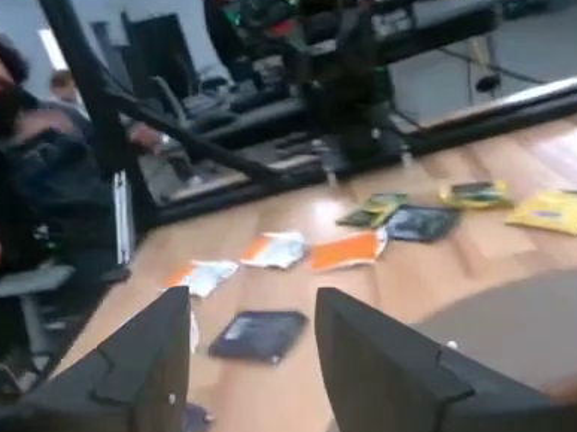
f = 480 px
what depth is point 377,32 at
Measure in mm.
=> roughly 572 millimetres
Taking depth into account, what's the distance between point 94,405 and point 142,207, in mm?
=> roughly 759 millimetres
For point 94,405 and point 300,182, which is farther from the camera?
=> point 300,182
